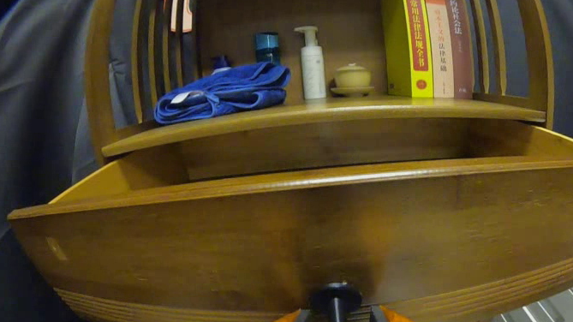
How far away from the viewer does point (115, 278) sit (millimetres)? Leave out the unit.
150
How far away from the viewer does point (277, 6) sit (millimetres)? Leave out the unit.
600
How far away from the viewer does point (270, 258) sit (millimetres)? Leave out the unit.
129
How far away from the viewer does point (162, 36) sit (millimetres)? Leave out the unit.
478
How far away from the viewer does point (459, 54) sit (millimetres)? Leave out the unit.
428
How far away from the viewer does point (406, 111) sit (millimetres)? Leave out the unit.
276
